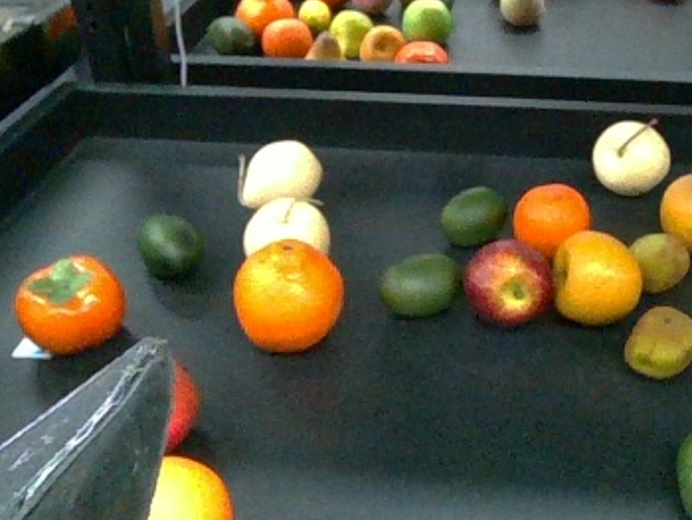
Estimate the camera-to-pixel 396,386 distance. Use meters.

0.686

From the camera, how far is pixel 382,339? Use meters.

0.735

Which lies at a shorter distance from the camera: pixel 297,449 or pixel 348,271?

pixel 297,449

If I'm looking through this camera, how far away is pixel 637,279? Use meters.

0.706

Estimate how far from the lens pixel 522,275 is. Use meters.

0.707

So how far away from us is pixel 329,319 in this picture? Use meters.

0.716

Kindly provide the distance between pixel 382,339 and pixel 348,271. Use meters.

0.108

